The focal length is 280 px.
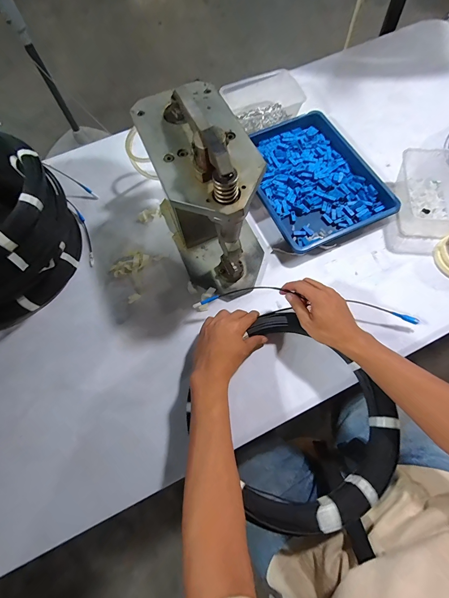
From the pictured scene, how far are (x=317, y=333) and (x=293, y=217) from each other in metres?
0.276

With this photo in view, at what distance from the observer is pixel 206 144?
31.9cm

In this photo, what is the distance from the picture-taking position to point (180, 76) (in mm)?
2047

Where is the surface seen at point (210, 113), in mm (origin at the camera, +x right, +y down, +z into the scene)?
(-20, -268, 412)

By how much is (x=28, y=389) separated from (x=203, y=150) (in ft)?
1.546

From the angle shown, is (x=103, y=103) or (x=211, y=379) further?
(x=103, y=103)

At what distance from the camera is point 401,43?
0.760m

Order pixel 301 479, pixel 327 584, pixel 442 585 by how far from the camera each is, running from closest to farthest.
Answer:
pixel 442 585, pixel 327 584, pixel 301 479

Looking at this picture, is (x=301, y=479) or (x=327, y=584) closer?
(x=327, y=584)

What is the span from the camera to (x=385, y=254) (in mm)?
558

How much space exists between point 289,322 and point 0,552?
20.94 inches

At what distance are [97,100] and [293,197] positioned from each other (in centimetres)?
216.8

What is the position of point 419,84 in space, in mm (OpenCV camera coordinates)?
(493, -544, 722)

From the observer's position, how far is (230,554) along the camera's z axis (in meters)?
0.293

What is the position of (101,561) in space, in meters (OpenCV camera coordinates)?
(-0.397, 0.847, 0.920)

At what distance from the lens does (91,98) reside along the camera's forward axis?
2068mm

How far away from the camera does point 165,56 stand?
199.5cm

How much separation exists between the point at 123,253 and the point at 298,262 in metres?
0.357

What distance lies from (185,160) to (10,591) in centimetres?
142.6

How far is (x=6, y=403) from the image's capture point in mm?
467

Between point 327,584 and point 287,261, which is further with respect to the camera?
point 287,261

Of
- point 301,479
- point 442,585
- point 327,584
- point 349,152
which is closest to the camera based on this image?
point 442,585

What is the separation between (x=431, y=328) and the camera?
497 millimetres
